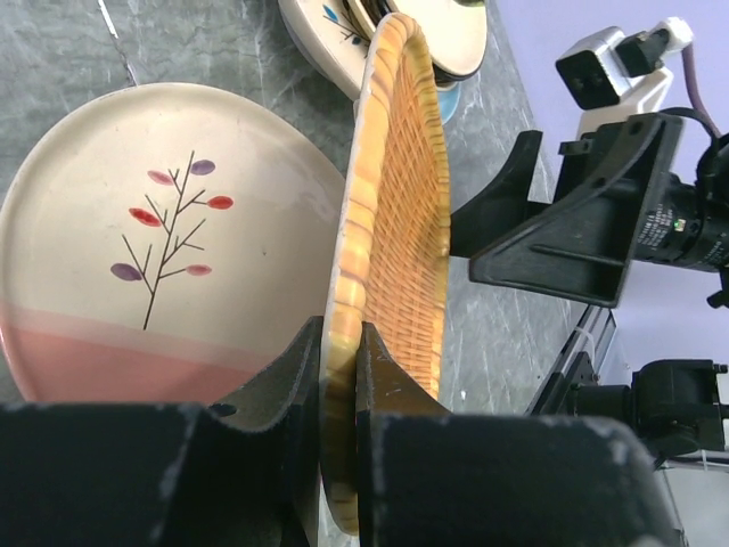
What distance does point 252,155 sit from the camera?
25.3 centimetres

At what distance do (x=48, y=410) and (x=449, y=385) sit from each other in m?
0.35

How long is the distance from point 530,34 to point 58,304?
73.2 cm

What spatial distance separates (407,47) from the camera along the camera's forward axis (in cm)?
15.7

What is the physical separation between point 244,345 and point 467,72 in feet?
0.78

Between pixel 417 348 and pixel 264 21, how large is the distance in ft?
0.77

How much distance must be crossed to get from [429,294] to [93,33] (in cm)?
21.9

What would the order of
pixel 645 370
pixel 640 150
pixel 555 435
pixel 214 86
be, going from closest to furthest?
pixel 555 435, pixel 640 150, pixel 214 86, pixel 645 370

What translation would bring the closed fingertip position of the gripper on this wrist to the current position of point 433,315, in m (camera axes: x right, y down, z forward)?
(0.050, 0.007, 0.133)

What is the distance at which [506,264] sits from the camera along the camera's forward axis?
0.781 feet

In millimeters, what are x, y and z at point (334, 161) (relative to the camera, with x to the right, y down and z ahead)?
(-20, -82, 316)

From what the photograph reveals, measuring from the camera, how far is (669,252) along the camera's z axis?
287 mm

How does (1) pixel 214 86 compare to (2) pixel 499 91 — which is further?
(2) pixel 499 91

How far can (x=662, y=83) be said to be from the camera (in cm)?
26.2

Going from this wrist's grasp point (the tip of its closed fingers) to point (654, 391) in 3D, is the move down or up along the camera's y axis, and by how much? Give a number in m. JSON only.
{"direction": "down", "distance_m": 0.100}

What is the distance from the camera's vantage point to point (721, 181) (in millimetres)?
266

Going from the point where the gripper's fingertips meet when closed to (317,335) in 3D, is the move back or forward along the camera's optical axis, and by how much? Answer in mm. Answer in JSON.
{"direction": "back", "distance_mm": 26}

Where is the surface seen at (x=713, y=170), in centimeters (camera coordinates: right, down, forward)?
(21.3, -6.5, 26.8)

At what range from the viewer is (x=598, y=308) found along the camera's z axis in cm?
71.0

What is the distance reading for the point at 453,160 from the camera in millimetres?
449

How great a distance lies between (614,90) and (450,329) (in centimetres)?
21.0

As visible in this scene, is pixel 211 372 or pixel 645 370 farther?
pixel 645 370

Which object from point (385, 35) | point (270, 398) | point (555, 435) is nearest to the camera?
point (555, 435)

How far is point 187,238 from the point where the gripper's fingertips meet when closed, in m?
0.11

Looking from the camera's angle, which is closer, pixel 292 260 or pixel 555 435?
pixel 555 435

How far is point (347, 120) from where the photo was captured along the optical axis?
33.6 cm

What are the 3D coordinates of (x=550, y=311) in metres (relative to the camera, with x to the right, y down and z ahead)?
(0.237, 0.044, 0.560)
